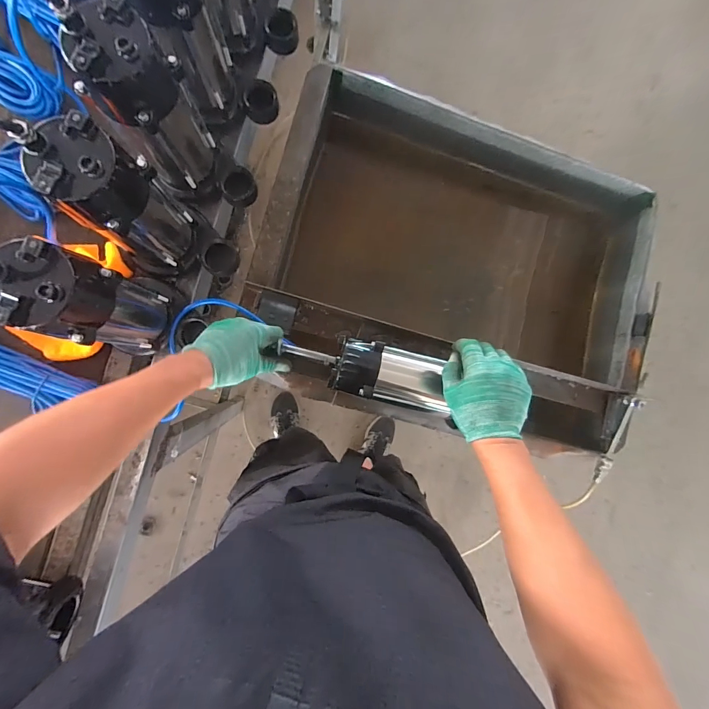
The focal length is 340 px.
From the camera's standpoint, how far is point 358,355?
1.676 feet

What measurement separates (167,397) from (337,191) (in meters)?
0.632

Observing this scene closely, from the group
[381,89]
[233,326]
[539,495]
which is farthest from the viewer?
[381,89]

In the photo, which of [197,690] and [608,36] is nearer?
[197,690]

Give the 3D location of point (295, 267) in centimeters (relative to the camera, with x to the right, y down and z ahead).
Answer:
(-14.2, -20.7, 82.1)

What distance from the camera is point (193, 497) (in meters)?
1.099

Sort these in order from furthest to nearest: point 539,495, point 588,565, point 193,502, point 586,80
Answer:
point 586,80
point 193,502
point 539,495
point 588,565

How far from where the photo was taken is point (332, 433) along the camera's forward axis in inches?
52.79

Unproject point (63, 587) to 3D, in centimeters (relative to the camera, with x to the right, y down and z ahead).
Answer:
(-41.4, 33.1, 48.9)

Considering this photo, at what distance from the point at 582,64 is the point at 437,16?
69.7 centimetres

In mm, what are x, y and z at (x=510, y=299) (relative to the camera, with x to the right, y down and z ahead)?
(397, -140, 873)

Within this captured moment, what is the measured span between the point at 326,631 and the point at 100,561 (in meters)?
0.494

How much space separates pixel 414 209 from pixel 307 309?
1.359 ft

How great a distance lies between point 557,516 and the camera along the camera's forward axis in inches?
14.47

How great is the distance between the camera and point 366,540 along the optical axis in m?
0.333

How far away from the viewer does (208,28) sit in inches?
18.13

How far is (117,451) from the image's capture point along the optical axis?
340mm

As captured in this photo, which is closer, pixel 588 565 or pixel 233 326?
pixel 588 565

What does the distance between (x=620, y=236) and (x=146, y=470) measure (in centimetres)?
103.2

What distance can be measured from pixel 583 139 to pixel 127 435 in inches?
85.22

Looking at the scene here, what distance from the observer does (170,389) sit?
1.252ft

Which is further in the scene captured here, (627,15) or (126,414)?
(627,15)

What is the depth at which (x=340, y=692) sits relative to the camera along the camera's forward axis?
0.612 ft
